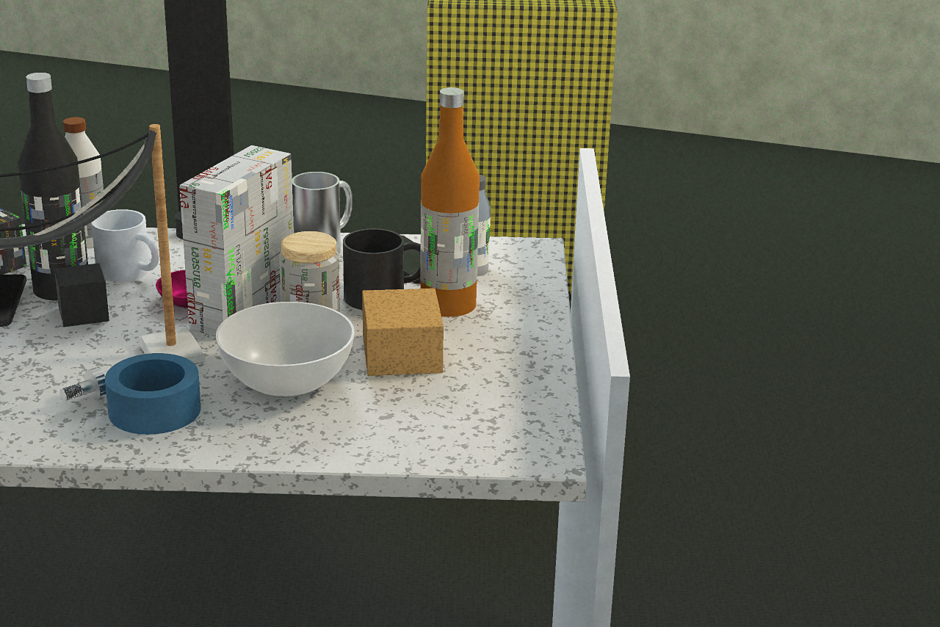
the bolt at x=87, y=386 / point x=110, y=417 distance	6 cm.
depth separation the jar at x=310, y=269 to point x=906, y=243	220 cm.
lens-to-point x=218, y=55 distance	329 cm.
dist the jar at x=310, y=269 to point x=94, y=227	35 cm.
distance from camera to the box at x=235, y=234	192 cm.
depth at point x=110, y=417	178 cm.
